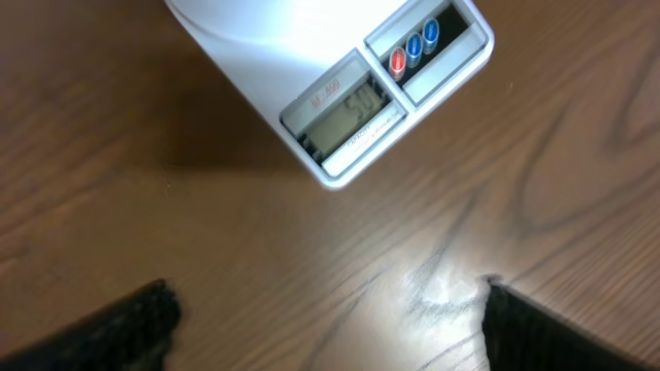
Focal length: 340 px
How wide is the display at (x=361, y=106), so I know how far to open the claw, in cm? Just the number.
1.9
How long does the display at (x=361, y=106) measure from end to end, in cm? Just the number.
5.3
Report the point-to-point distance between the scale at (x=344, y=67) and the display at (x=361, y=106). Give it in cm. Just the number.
2.7
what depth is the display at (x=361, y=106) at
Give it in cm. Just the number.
21.9
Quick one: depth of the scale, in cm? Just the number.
21.5
